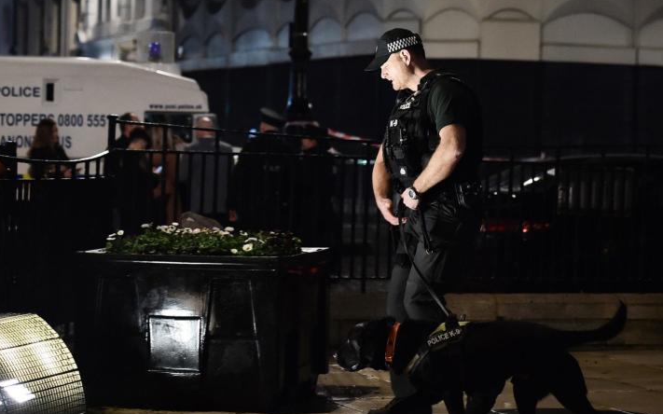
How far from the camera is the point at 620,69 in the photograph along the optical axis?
28853mm

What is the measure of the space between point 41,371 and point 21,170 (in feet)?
39.9

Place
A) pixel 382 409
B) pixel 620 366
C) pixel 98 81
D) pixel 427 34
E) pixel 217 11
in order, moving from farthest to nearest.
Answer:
1. pixel 217 11
2. pixel 427 34
3. pixel 98 81
4. pixel 620 366
5. pixel 382 409

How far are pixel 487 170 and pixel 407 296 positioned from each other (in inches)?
145

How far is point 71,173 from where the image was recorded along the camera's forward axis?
9233 millimetres

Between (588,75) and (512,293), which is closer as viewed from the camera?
(512,293)

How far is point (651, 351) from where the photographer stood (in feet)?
36.7

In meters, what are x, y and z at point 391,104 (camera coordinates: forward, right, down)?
(28.41, 1.12, -1.91)

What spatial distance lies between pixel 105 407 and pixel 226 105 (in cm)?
2726

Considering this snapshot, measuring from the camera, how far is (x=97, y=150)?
21828mm

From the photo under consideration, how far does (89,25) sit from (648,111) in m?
22.4

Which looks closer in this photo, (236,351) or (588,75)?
(236,351)

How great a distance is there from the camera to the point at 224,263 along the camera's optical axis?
8021 mm

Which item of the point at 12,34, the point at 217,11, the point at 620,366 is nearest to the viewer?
the point at 620,366

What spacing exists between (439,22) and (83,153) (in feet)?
28.9

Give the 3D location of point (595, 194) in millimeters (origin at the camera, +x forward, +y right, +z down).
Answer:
(11469, 1992, -95)

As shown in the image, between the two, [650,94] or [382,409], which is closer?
[382,409]

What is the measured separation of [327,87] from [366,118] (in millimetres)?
1602

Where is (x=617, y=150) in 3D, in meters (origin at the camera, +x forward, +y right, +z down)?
(24.88, 4.69, -0.92)

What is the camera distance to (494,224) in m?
11.4

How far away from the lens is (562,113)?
28591 millimetres

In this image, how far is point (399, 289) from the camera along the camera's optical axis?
7.72 meters

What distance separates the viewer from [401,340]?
702 cm
